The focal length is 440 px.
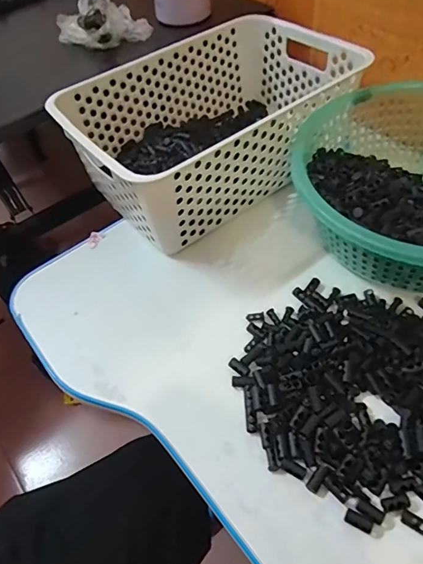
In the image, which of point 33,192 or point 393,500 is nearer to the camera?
point 393,500

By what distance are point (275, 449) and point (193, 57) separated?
0.473 m

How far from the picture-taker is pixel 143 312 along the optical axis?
411 mm

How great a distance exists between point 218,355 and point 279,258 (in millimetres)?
129

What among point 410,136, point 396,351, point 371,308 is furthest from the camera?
point 410,136

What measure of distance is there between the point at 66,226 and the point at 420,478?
2.014 feet

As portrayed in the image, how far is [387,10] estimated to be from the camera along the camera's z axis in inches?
19.06

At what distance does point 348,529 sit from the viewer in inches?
11.59

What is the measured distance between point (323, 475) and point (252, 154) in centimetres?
28.6

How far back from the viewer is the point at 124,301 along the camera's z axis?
42.1cm

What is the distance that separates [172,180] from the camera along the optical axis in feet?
1.224

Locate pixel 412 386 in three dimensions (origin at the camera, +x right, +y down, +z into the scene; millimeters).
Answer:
(148, 77, 325)

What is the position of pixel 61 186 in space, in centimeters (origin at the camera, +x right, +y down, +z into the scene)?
(-54.0, -34.4, 156.0)

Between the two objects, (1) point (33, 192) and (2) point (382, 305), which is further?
(1) point (33, 192)

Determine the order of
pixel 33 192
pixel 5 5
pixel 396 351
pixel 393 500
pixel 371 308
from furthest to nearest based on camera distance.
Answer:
pixel 33 192, pixel 5 5, pixel 371 308, pixel 396 351, pixel 393 500

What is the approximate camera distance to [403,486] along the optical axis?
30.4 cm

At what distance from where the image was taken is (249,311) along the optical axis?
40.0 cm

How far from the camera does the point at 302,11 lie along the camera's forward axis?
57.2cm

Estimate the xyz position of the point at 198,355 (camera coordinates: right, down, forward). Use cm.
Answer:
(-1.1, 6.3, 37.5)

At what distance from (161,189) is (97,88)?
0.651ft

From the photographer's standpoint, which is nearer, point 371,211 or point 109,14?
point 371,211

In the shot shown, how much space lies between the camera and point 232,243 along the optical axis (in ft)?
1.507

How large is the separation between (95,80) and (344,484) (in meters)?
0.464
